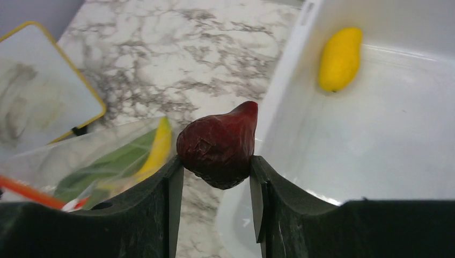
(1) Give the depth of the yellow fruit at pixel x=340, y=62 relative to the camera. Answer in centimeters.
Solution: About 37.6 cm from the camera.
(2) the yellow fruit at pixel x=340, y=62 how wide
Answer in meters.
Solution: The yellow fruit at pixel x=340, y=62: about 0.060 m.
